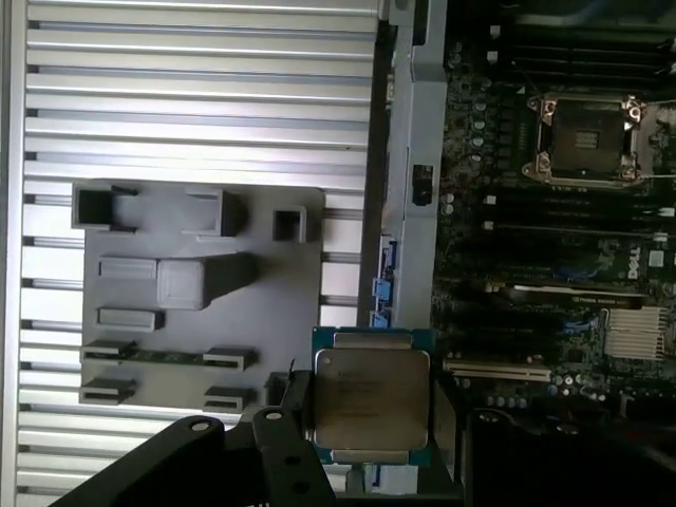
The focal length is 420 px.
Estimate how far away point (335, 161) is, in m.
0.375
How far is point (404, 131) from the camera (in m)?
0.225
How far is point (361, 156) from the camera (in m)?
0.374
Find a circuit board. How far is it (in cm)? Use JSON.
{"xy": [555, 296], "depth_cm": 28.5}
